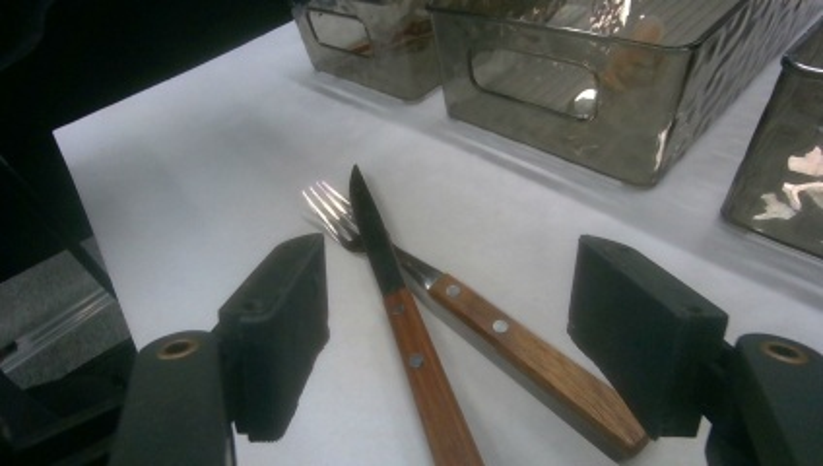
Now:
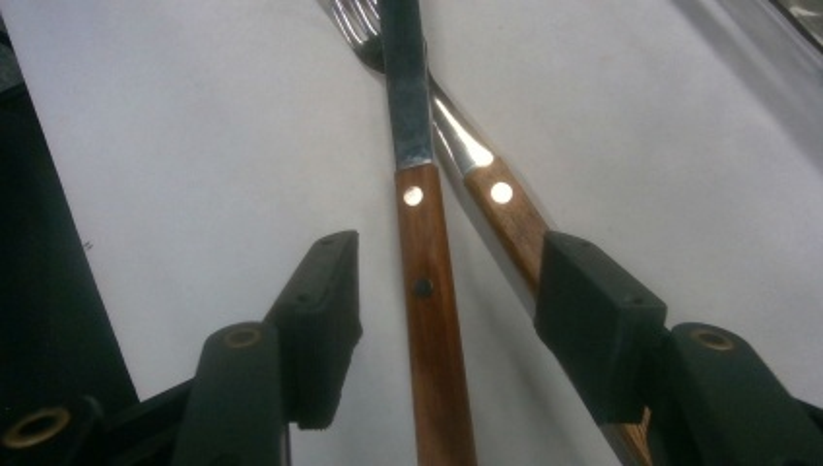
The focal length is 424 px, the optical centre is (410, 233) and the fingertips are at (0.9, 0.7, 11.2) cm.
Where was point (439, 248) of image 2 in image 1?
[422, 333]
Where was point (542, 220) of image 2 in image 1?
[484, 299]
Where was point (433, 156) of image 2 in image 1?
[406, 286]
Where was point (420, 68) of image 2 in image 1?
[387, 241]
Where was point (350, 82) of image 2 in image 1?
[345, 264]
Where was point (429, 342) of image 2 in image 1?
[429, 392]
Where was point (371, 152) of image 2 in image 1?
[366, 299]
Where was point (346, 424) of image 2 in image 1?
out of view
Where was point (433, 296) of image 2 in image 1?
[424, 362]
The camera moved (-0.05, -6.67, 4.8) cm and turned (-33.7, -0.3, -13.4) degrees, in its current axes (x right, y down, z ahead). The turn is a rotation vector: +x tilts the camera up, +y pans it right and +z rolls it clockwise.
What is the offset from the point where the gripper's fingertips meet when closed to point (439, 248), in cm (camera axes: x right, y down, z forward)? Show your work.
Same point in image 1: (422, 333)
Lens distortion: small
Corrected for the turn = (422, 333) rotated by (33.7, 0.3, 13.4) degrees = (431, 78)
Shift in y = 78 - 248 = -170 px
Pixels from centre = 78 - 233 = -155 px
Depth = (focal length · move down - pixels from centre · move ahead) / shift = (424 · (-6.67) - (-155) · 4.8) / (-170) = (-2828.08 - (-744)) / (-170) = -2084.08 / (-170) = 12.3 cm
Right of the camera = (x - centre x) · depth / focal length = (439 - 410) · 12.3 / 424 = 0.8 cm
Down from the camera = (y - centre y) · depth / focal length = (248 - 233) · 12.3 / 424 = 0.4 cm
Offset = (right, down, depth) - fingertips = (0.8, 0.4, 12.3) - (0.9, 0.7, 11.2) = (-0.1, -0.3, 1.1) cm
Is that point where the fingertips would close? maybe
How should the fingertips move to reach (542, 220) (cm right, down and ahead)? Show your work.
Same point in image 1: (484, 299)
Lens distortion: small
Corrected for the turn = (484, 299) rotated by (33.7, 0.3, 13.4) degrees = (505, 57)
Shift in y = 57 - 220 = -163 px
Pixels from centre = 57 - 233 = -176 px
Depth = (focal length · move down - pixels from centre · move ahead) / shift = (424 · (-6.67) - (-176) · 4.8) / (-163) = (-2828.08 - (-844.8)) / (-163) = -1983.28 / (-163) = 12.2 cm
Right of the camera = (x - centre x) · depth / focal length = (542 - 410) · 12.2 / 424 = 3.8 cm
Down from the camera = (y - centre y) · depth / focal length = (220 - 233) · 12.2 / 424 = -0.4 cm
Offset = (right, down, depth) - fingertips = (3.8, -0.4, 12.2) - (0.9, 0.7, 11.2) = (2.9, -1.1, 1.0) cm
Is that point where the fingertips would close? maybe
